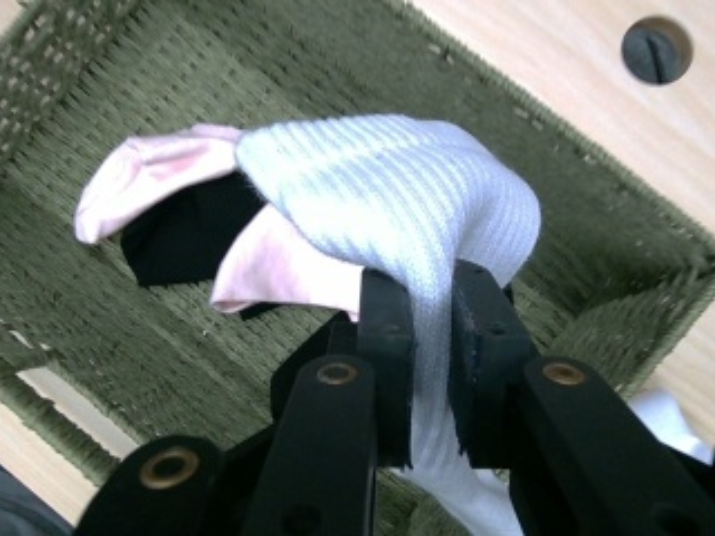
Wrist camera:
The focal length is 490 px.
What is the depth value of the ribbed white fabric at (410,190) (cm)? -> I'd estimate 10.5 centimeters.
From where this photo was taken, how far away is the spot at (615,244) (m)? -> Maybe 0.269 meters.
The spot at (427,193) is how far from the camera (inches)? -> Estimated at 4.2 inches.
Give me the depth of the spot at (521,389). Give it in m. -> The spot at (521,389) sits about 0.071 meters away.
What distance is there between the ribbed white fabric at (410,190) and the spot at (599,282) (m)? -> My estimate is 0.259 meters.
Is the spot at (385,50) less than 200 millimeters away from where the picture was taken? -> no
